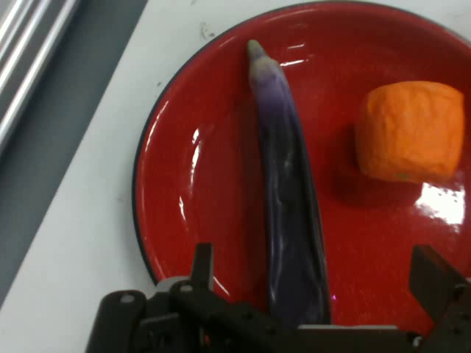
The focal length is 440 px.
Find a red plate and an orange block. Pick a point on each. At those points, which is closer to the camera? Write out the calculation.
Red plate: at (199, 154), depth ≈ 31.1 cm
Orange block: at (411, 132), depth ≈ 24.5 cm
Compare the depths: 24.5 < 31.1
Closer to the camera: orange block
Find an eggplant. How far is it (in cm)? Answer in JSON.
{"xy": [288, 184], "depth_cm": 25.8}
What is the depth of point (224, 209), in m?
0.298
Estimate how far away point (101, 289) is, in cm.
29.9
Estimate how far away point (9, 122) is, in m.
0.347
